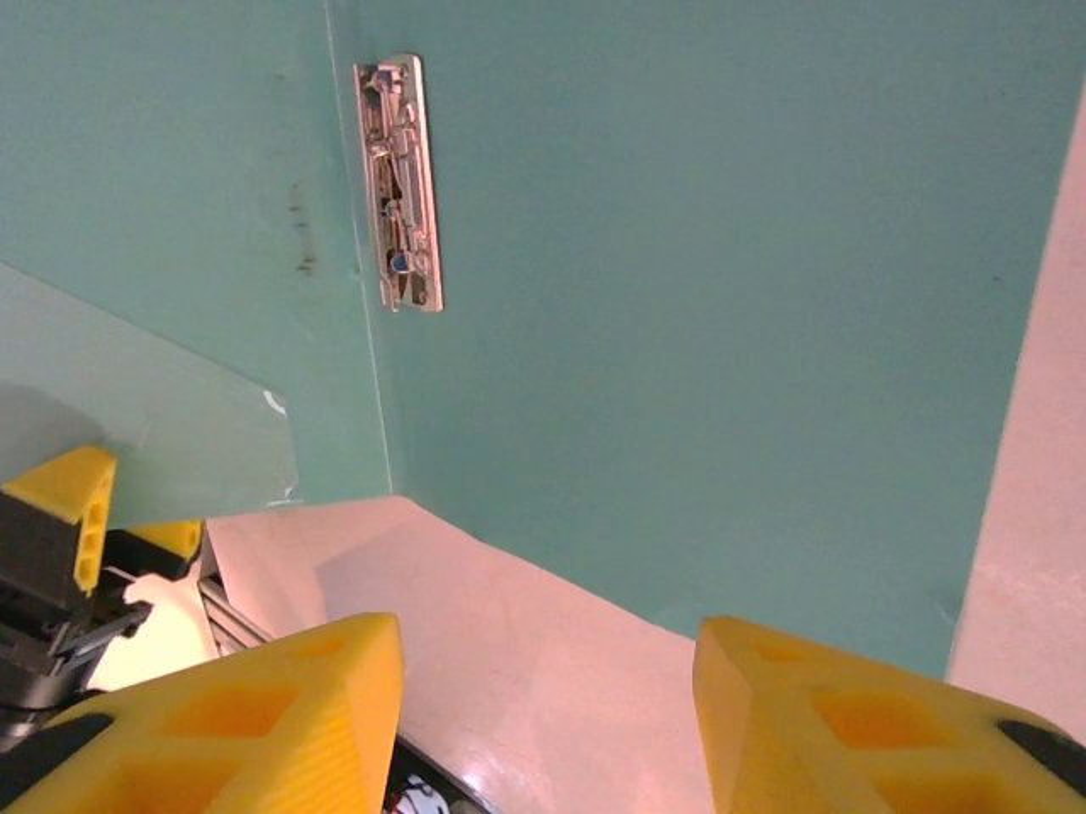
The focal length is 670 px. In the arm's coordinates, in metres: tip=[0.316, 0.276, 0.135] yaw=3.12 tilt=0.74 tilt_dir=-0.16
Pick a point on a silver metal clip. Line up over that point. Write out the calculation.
Silver metal clip: pixel (391, 85)
Spot straight below the gripper: (852, 410)
Error right in the picture: about -0.187 m
Error up in the picture: about 0.088 m
Picture right, in the arm's axes = (cos(yaw), sin(yaw)) = (cos(3.12), sin(3.12)) = (-1.000, 0.022)
Picture up, in the arm's axes = (-sin(yaw), cos(yaw)) = (-0.022, -1.000)
Move = error right * picture right + error up * picture up = -0.187 * (-1.000, 0.022) + 0.088 * (-0.022, -1.000) = (0.185, -0.092) m
New position = tip + move = (0.316, 0.276) + (0.185, -0.092) = (0.501, 0.184) m
Distance to move = sqrt(0.185^2 + (-0.092)^2) = 0.207 m
Already lined up (within 0.02 m)? 0.207 >= 0.02, so no
